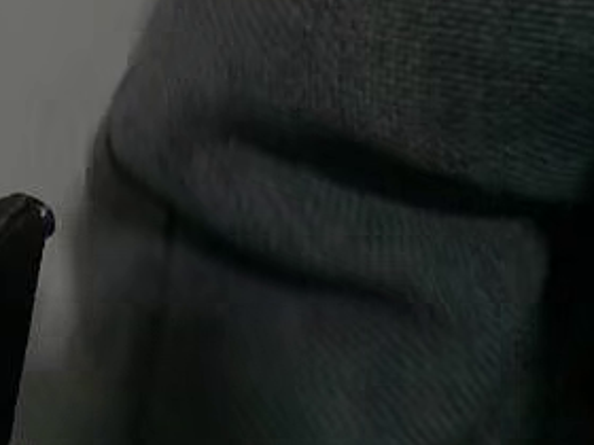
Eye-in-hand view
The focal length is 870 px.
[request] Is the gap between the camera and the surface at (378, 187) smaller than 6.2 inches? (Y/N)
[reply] Y
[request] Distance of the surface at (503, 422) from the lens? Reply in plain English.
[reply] The surface at (503, 422) is at a depth of 3.8 inches.
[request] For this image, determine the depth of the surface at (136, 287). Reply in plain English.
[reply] The surface at (136, 287) lies at roughly 5.0 inches from the camera.
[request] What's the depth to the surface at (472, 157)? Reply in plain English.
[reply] Along the camera's viewing axis, the surface at (472, 157) is 3.4 inches out.
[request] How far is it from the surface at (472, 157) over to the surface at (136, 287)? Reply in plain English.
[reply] Going straight from the surface at (472, 157) to the surface at (136, 287) covers 2.4 inches.
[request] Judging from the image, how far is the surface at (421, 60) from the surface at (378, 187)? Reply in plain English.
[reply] Between the surface at (421, 60) and the surface at (378, 187), the distance is 0.6 inches.
